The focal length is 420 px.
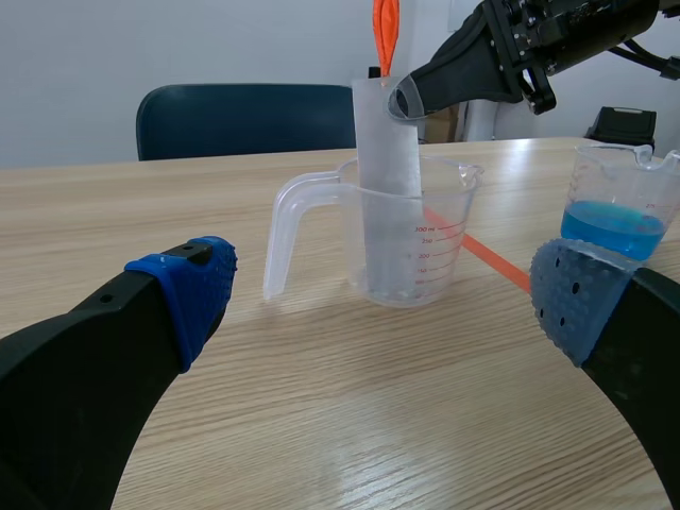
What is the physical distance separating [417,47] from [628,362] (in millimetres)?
2477

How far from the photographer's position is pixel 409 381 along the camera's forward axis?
0.230 meters

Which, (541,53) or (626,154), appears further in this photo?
(626,154)

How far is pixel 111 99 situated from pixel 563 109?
2336 mm

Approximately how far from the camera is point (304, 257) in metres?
0.348

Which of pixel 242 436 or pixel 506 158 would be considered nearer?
pixel 242 436

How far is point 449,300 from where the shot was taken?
0.303 m

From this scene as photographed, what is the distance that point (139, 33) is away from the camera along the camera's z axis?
3.901 ft

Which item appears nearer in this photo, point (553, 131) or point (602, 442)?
point (602, 442)

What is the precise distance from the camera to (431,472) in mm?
182

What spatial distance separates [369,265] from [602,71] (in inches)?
105.65

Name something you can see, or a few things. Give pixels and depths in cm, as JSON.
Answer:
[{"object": "metal plate", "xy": [385, 150], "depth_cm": 27.9}]

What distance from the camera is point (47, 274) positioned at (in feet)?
1.007

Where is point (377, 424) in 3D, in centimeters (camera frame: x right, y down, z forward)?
(1.7, 7.9, 20.3)

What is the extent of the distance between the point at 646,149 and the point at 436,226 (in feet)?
0.907

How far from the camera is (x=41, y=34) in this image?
1083 mm

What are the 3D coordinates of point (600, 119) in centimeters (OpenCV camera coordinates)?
(131.6, -73.4, 211.9)

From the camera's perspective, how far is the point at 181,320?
3.76 inches
